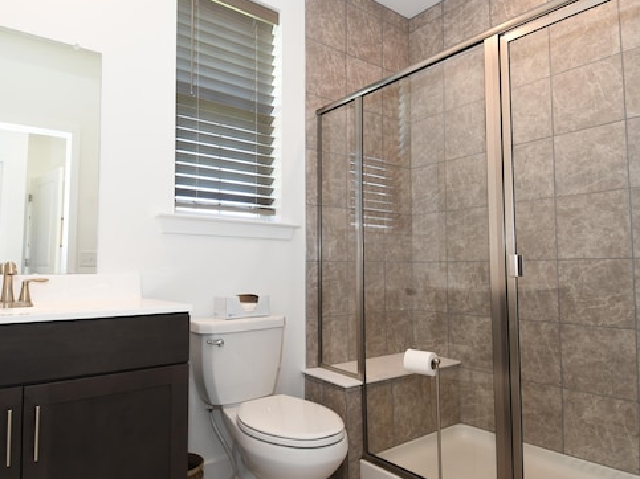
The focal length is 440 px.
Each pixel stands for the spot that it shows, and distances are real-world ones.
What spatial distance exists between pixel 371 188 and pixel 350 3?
49.6 inches

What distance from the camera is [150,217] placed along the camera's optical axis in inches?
74.1

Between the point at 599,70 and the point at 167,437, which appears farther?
the point at 599,70

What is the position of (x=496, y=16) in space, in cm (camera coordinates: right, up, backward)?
(102, 129, -262)

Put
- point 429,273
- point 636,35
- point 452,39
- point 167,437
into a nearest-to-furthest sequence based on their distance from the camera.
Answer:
1. point 167,437
2. point 636,35
3. point 429,273
4. point 452,39

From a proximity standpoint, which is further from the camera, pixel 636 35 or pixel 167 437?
pixel 636 35

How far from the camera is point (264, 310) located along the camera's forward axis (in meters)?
2.01

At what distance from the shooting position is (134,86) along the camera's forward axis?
189cm

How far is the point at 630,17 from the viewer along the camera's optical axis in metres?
1.61

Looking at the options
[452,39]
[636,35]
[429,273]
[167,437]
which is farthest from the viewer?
[452,39]

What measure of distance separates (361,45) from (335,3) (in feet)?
0.93

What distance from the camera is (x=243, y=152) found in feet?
7.43

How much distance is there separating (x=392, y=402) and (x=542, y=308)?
81 centimetres

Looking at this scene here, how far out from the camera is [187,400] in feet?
4.66

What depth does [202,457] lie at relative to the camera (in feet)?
6.12

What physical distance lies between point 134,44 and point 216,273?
107 centimetres

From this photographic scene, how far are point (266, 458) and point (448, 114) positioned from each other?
1603 millimetres

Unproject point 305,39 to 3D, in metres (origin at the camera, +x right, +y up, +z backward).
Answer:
(-0.08, 1.12, -2.49)

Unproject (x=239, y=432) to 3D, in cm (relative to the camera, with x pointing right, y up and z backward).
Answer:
(-30, -71, -161)

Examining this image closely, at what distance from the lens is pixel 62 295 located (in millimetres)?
1641

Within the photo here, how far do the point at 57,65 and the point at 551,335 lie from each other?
2209 mm

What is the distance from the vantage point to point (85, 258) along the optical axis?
1.72 m

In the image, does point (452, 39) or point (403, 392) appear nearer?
point (403, 392)
